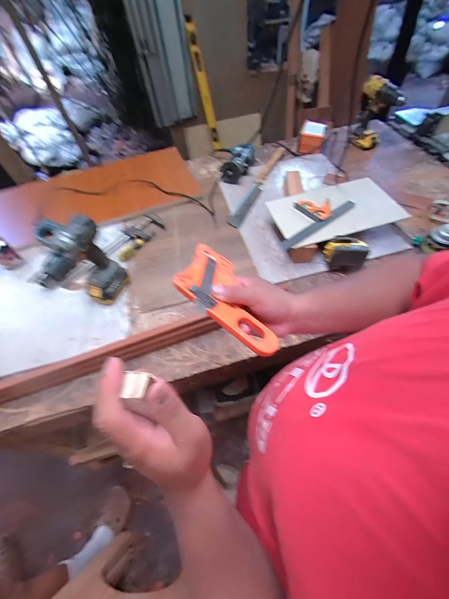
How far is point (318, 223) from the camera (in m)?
0.775
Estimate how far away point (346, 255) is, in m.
0.715
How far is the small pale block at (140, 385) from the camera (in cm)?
20.1
